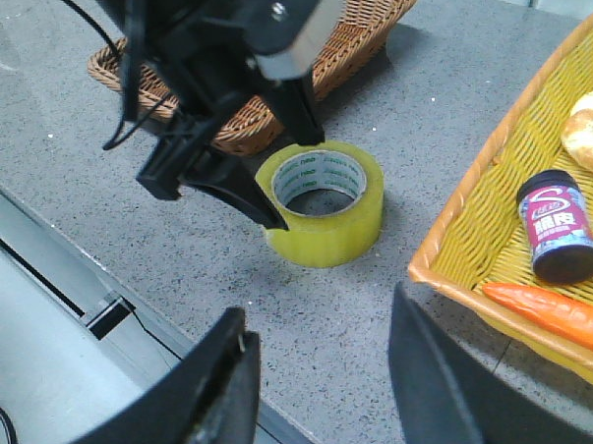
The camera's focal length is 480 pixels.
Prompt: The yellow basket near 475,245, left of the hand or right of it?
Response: Right

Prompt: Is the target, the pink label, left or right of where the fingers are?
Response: Right

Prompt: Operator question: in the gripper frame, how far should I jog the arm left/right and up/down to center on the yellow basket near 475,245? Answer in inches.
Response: Right 4.7 inches and down 3.4 inches

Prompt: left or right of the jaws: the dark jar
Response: Right

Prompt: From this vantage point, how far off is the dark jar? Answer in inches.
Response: Around 13.5 inches

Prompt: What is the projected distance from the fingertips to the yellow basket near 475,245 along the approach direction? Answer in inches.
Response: Around 9.4 inches

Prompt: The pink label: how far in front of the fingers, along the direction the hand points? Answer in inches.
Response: Around 9.5 inches

